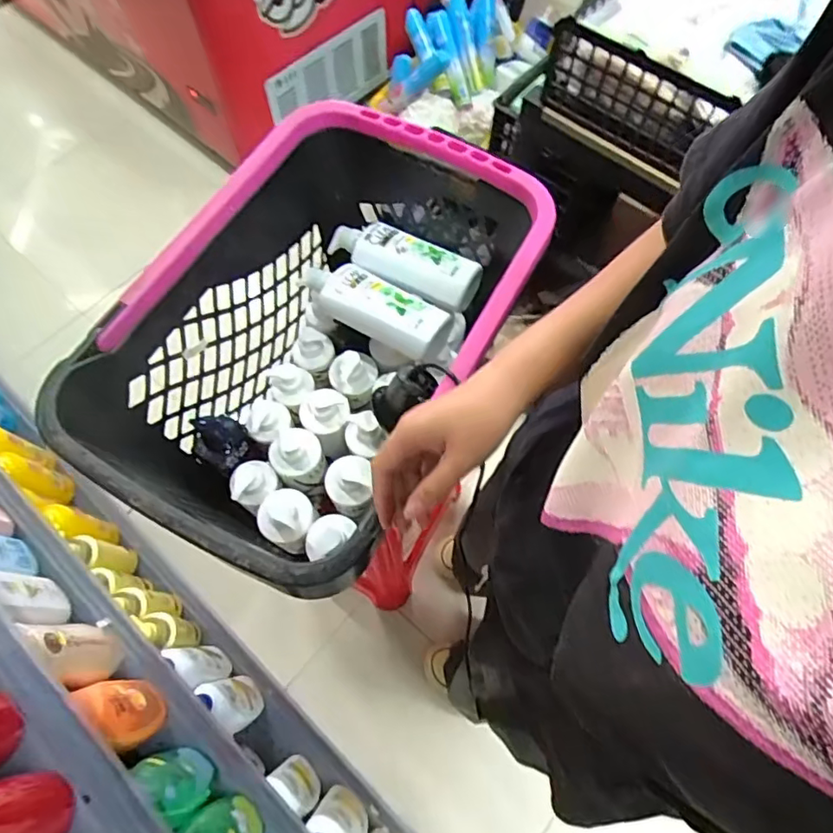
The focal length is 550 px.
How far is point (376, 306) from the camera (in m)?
0.76
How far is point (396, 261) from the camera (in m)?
0.79
